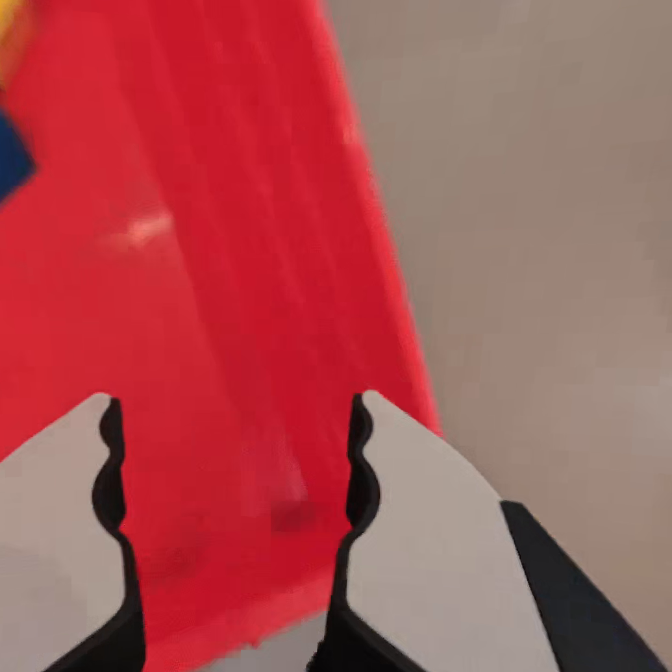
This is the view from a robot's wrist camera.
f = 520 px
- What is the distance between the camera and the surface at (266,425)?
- About 9.8 in
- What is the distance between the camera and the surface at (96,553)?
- About 2.7 in
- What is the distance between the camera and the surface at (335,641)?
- About 2.7 in
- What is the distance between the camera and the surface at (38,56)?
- About 8.8 in
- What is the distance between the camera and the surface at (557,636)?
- About 2.7 in
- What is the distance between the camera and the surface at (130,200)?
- About 9.2 in
